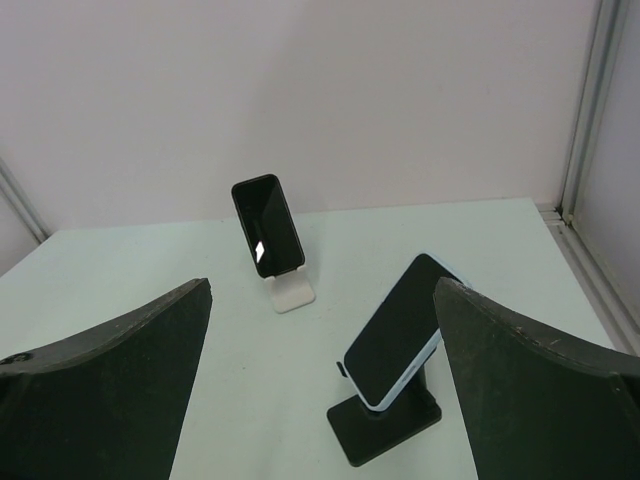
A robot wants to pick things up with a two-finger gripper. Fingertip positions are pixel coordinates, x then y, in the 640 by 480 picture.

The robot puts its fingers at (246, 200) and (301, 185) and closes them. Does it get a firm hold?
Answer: No

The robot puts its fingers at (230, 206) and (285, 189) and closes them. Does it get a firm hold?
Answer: Yes

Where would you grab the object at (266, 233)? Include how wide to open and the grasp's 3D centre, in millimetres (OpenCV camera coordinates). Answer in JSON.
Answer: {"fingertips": [[230, 207], [285, 189]], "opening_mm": 87, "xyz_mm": [-101, -68, 598]}

